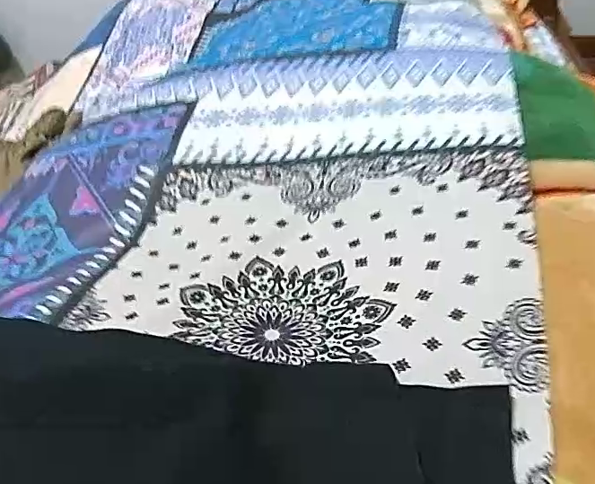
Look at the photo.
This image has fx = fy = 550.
Query: Relative to the camera, is pixel (87, 461) farther off than pixel (511, 91)? Yes or no?
Result: No
Query: Say whether pixel (324, 441) is located less than 500 millimeters from the camera that shot this. Yes or no?
Result: Yes
Query: Tell me the distance from the viewpoint to pixel (359, 232).
Result: 296 millimeters
Query: What distance is pixel (507, 118) from the camera at?
Result: 334 millimeters
Query: What depth would a depth sensor at the camera report for pixel (221, 85)?
Result: 423 millimeters
